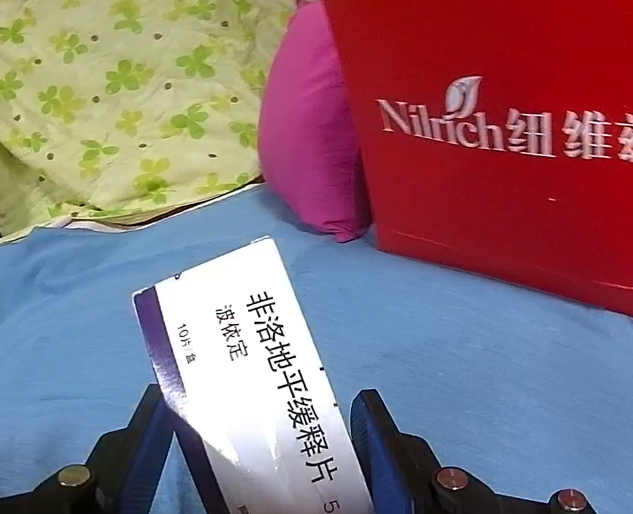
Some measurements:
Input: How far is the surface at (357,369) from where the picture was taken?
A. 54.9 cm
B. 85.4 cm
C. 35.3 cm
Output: C. 35.3 cm
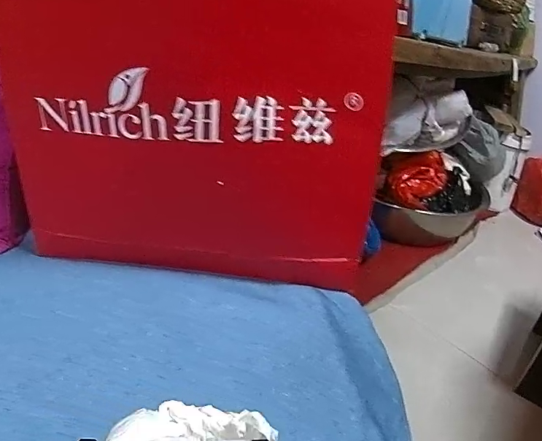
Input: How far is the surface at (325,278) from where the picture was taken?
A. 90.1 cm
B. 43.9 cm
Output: B. 43.9 cm
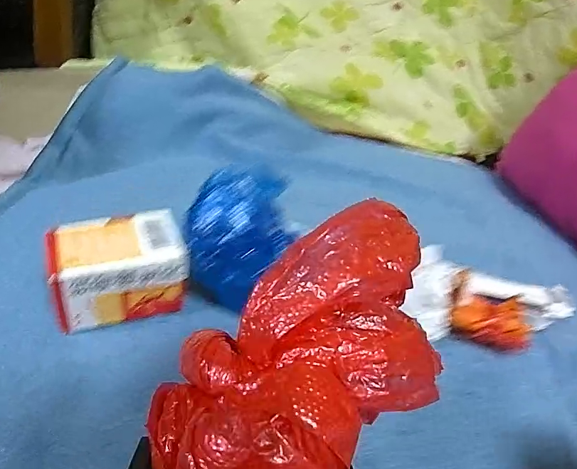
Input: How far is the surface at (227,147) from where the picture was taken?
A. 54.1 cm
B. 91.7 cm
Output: A. 54.1 cm
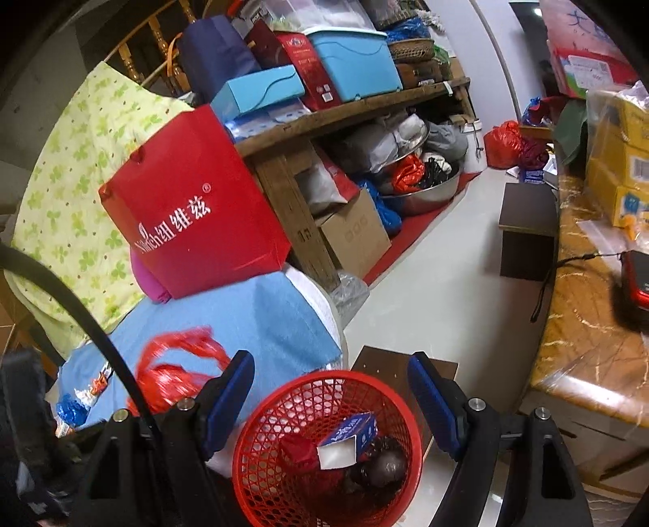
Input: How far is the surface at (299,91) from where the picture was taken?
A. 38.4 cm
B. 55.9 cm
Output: B. 55.9 cm
